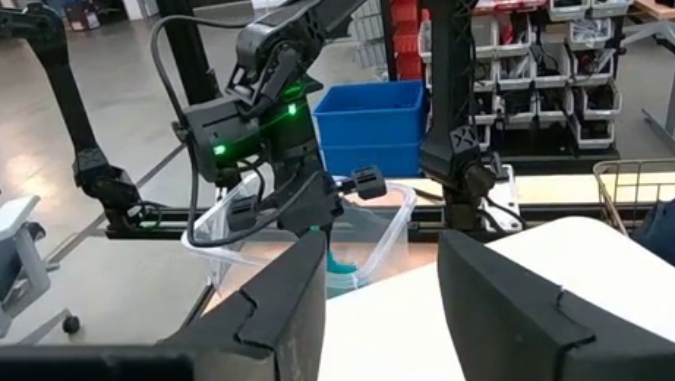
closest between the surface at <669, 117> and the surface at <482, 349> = surface at <482, 349>
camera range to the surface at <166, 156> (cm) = 320
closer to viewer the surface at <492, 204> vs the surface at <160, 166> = surface at <492, 204>
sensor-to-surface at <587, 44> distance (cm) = 201
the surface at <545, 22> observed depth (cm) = 210
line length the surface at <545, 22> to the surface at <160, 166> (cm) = 241
